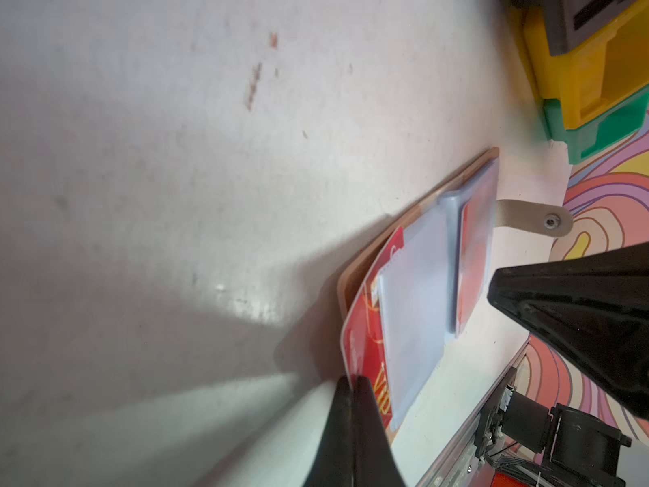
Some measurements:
The z-distance from the camera to the spot at pixel <390, 183> is 10.2 cm.
Measured from the camera, the spot at pixel <622, 313> is 9.6 cm away.
The actual distance between the spot at pixel <491, 354> and the spot at pixel <628, 210> is close to 51.8 cm.
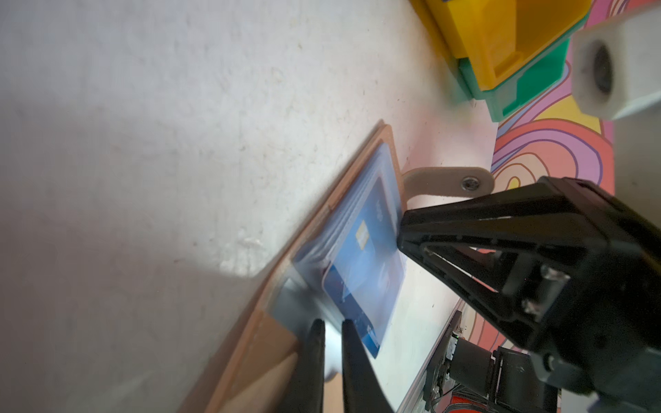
The z-distance from the camera to the spot at pixel <401, 221> is 14.2 cm.
Measured from the camera, the spot at pixel <348, 188> is 10.1 cm away.
The actual distance between the spot at pixel <374, 126> and the spot at pixel <603, 356> is close to 12.9 cm.
